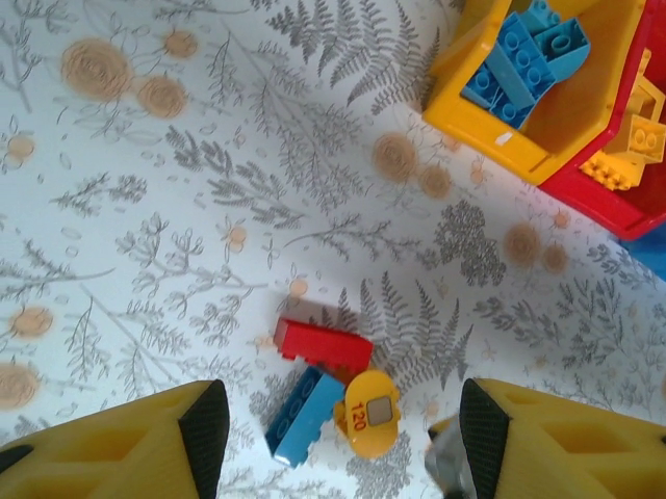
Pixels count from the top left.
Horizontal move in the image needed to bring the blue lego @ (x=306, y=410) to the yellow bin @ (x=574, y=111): right.
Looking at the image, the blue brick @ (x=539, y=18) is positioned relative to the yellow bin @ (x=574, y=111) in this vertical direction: up.
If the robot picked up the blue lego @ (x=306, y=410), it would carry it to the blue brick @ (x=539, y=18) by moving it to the right in the frame.
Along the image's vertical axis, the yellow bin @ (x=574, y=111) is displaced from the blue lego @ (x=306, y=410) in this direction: up.
